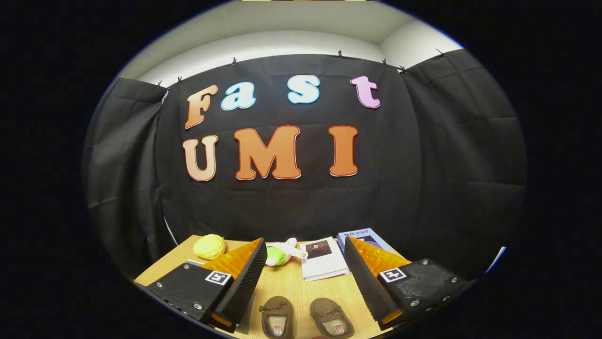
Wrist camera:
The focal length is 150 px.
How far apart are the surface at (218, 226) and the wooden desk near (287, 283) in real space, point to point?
around 619 millimetres
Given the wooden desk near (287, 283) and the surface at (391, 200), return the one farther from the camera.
the surface at (391, 200)
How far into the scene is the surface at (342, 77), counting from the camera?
around 760 millimetres
